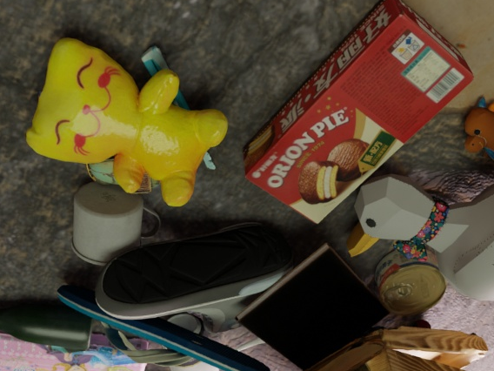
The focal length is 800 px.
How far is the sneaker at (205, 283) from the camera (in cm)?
98.0
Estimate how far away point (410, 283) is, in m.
1.015
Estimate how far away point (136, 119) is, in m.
0.793
